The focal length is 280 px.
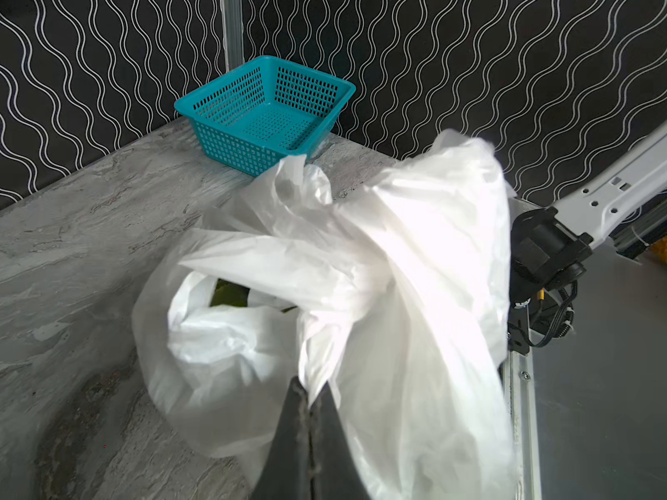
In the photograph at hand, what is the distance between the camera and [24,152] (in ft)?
1.320

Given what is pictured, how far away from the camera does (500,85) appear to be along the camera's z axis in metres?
0.566

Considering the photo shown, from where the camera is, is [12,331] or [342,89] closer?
[12,331]

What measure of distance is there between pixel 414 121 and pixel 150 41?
1.932 feet

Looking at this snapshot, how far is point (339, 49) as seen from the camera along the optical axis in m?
0.634

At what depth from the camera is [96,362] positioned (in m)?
0.308

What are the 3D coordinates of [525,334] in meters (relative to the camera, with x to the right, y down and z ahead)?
(0.285, 0.117, 0.447)

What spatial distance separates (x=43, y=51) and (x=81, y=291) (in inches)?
13.72

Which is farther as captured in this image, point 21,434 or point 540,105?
point 540,105

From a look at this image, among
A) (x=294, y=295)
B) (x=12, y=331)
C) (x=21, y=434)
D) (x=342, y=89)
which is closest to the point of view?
(x=294, y=295)

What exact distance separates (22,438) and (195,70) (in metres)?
0.696

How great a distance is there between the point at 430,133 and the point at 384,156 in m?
0.116

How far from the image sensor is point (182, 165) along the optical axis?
0.529 m

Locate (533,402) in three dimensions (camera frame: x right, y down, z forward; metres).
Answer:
(0.260, 0.187, 0.398)

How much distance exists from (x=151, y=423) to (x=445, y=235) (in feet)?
1.133

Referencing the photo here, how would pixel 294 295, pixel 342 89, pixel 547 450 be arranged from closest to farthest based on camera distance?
pixel 294 295
pixel 547 450
pixel 342 89

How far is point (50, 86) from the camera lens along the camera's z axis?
0.401 m

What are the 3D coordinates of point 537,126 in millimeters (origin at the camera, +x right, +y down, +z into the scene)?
(410, -236, 588)

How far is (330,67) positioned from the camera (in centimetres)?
66.8

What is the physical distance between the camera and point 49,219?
39.9cm

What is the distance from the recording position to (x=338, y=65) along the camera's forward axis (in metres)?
0.657

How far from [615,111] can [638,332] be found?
36.1 cm

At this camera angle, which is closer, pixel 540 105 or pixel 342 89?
pixel 540 105
